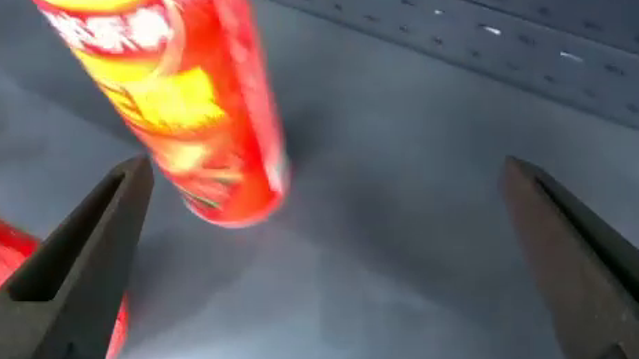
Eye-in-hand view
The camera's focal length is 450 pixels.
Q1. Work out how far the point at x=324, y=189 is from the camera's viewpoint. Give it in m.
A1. Depth: 0.263 m.

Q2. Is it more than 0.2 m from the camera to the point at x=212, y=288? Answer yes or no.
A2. yes

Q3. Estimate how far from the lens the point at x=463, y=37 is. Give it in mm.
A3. Depth: 285 mm.

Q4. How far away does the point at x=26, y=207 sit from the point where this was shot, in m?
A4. Looks like 0.265 m.

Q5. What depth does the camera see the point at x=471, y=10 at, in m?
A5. Estimated at 0.266 m.

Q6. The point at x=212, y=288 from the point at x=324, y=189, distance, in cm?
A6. roughly 8.3 cm

